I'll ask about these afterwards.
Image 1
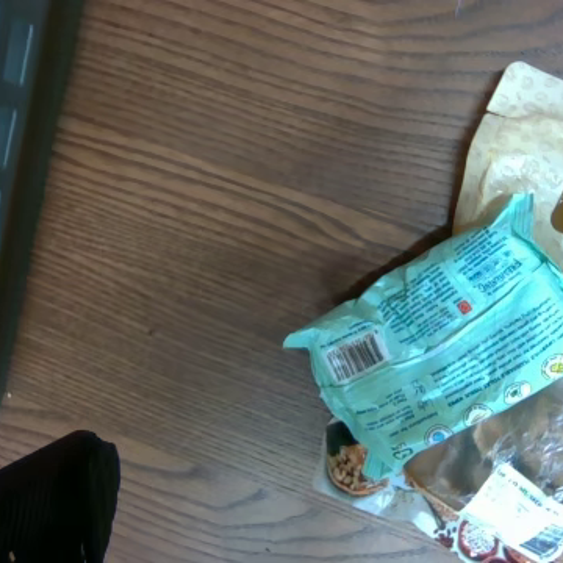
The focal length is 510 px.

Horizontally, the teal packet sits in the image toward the right.
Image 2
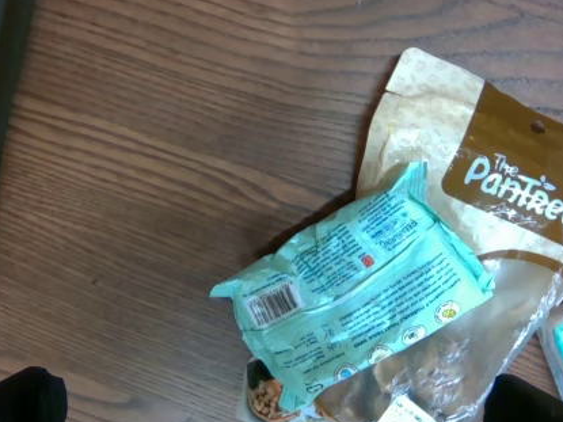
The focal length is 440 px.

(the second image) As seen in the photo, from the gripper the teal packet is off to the right.
